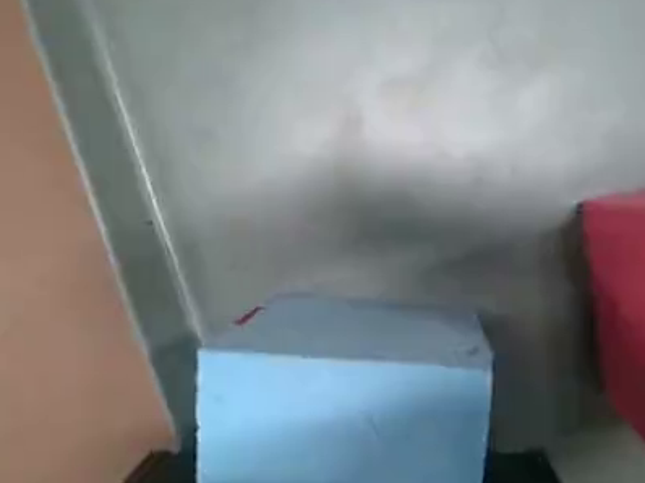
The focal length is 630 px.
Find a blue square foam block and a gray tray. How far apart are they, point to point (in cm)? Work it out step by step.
Blue square foam block: pixel (344, 409), depth ≈ 11.9 cm
Gray tray: pixel (333, 83), depth ≈ 18.0 cm
Offset in the image plane ≈ 8.0 cm
Depth offset = 18.0 - 11.9 = 6.1 cm
Straight-line distance = √(offset in the image plane² + depth offset²) = √(8.0² + 6.1²) = 10.1 cm
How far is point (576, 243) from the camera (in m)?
0.18
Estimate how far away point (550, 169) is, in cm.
18.0
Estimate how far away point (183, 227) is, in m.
0.19
